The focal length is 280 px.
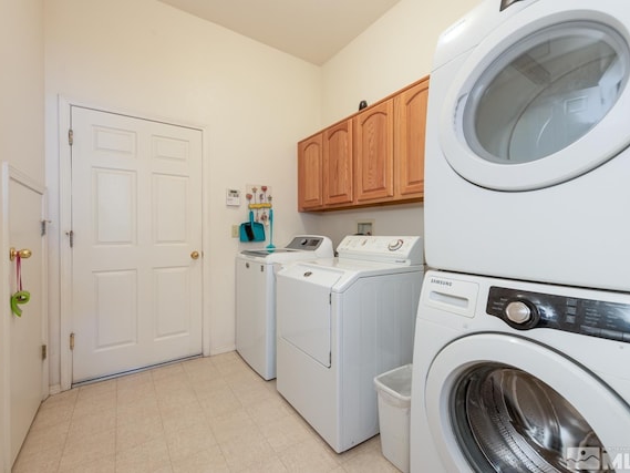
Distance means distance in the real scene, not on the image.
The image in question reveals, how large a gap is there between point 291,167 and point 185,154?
101 centimetres

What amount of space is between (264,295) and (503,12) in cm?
184

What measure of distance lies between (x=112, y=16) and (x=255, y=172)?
1505mm

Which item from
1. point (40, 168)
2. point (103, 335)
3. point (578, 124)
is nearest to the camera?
point (578, 124)

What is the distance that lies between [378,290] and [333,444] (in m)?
0.77

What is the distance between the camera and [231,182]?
251 cm

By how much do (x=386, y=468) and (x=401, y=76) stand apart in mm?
2506

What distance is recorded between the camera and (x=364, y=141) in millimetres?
2073

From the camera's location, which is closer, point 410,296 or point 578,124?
point 578,124

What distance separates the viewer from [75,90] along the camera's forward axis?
188 cm

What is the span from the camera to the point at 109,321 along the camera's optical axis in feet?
6.56

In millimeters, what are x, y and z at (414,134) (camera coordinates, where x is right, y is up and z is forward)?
(598, 618, 1719)

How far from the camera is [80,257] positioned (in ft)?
6.22

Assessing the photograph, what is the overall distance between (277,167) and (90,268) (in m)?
1.74

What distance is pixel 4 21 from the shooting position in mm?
1164

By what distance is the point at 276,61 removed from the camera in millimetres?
2763

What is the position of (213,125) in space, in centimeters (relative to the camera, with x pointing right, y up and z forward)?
(-90, 97, 242)

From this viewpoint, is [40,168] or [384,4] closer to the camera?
[40,168]

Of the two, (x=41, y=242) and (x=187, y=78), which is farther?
(x=187, y=78)

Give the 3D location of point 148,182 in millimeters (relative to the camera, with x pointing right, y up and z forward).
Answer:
(-1304, 425, 2134)

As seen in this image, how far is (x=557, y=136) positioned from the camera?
81cm

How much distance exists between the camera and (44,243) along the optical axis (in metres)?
1.73

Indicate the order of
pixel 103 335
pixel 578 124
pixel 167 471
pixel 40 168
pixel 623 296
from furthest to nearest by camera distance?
1. pixel 103 335
2. pixel 40 168
3. pixel 167 471
4. pixel 578 124
5. pixel 623 296
